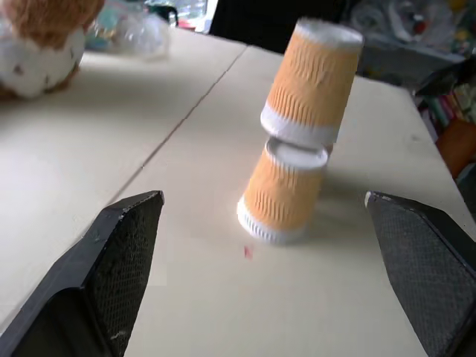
depth from camera for the cup located at (306,102)
No need to be exact. Write numbers in words. twenty-two centimetres
Give me the longest visible dimension of the cup located at (306,102). No need to be exact. Write numbers in words. nine centimetres
Can you estimate how wide the cup located at (306,102) actually is? No need to be exact. Write numbers in words. six centimetres
